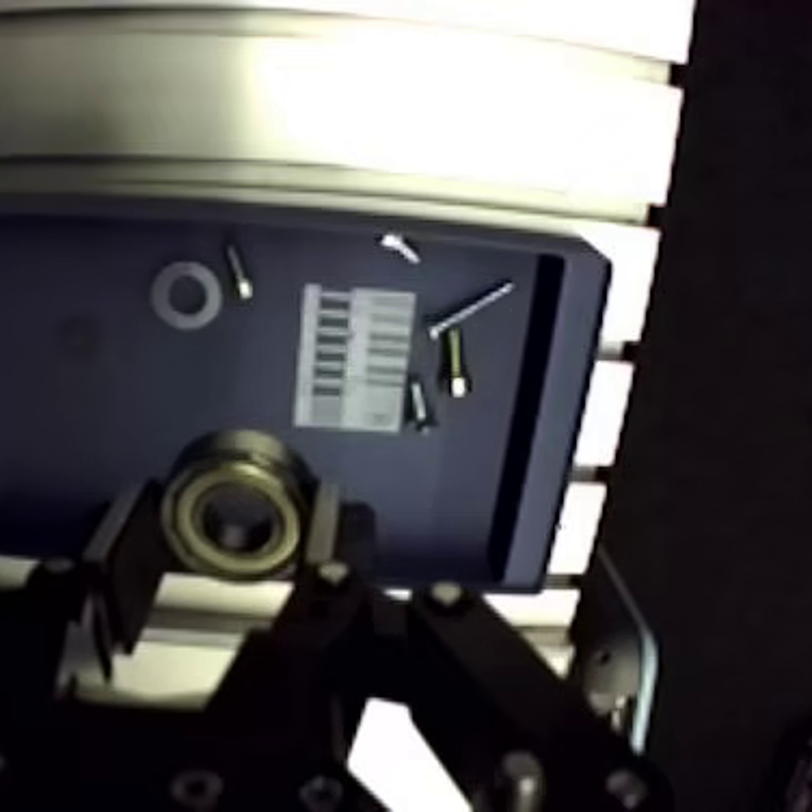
Q1. For my lab report, what is the width of the white label?
1: 3.6 centimetres
2: 7.2 centimetres
3: 14.6 centimetres
A1. 1

